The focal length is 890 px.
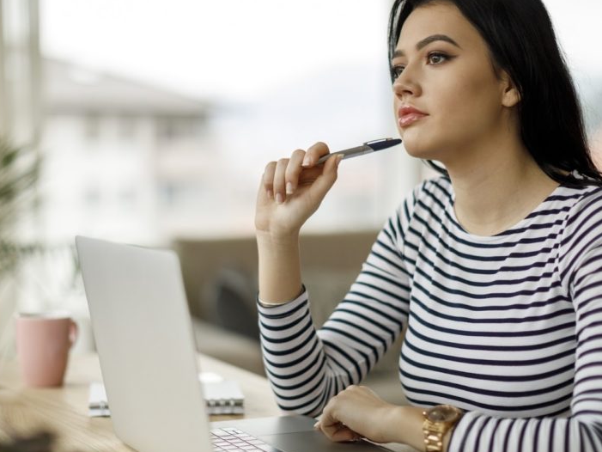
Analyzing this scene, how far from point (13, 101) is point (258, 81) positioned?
1.15 meters

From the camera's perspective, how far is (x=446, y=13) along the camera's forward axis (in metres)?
1.25

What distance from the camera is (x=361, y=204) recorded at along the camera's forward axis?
172 inches

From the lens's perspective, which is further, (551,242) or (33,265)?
(33,265)

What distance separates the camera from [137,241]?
148 inches

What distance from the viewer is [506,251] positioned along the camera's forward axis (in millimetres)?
1204

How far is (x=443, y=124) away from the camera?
1212 millimetres

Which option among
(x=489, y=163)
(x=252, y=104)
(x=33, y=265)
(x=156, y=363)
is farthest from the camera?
(x=252, y=104)

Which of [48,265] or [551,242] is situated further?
[48,265]

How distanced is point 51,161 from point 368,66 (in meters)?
1.60

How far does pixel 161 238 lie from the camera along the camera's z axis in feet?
12.6

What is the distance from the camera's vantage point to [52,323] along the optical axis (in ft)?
4.39

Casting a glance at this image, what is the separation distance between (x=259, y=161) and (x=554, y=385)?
3031mm

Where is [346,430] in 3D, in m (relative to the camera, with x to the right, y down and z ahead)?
(0.05, 0.23, 1.02)

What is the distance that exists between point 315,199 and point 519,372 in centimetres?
34

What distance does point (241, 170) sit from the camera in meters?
4.04

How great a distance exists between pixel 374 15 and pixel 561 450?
3.53 metres

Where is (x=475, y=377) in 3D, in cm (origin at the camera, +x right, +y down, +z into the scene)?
(23, 20, 117)

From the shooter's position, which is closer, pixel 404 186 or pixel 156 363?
pixel 156 363

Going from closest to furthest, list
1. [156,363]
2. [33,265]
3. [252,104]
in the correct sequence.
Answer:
[156,363], [33,265], [252,104]

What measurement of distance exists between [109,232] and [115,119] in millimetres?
477

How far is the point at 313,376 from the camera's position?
4.04ft

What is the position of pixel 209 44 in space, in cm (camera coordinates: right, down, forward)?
(-39, -78, 382)
